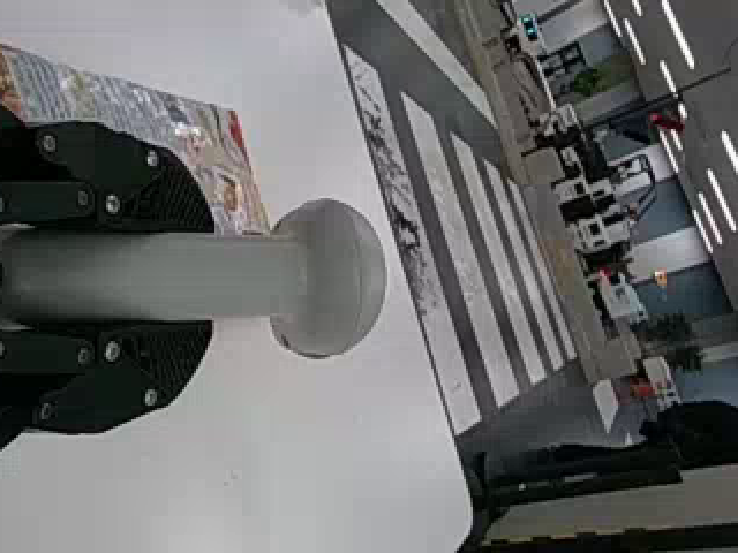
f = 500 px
Given the point at (450, 266) and the point at (231, 385), return the one closer to the camera. Reply in plain English.

Comparing the point at (450, 266) and the point at (231, 385), the smaller distance from the camera belongs to the point at (231, 385).

Depth reading at the point at (584, 342)? Reply in plain English.

From the viewpoint of this photo, the point at (584, 342) is 20.5 feet away.

In this picture, how far from the camera is the point at (667, 346)? Reply in plain English.

The point at (667, 346) is at a depth of 43.7 feet.

Measure how much further back the point at (397, 503) is relative to the point at (141, 455). Reply in plain English.

Seen from the camera, the point at (397, 503) lies further off than the point at (141, 455) by about 0.7 feet.

Could you estimate how far the point at (492, 222) is from the camera? Reply in plain English.

The z-distance from the camera to the point at (492, 222) is 15.0 feet.

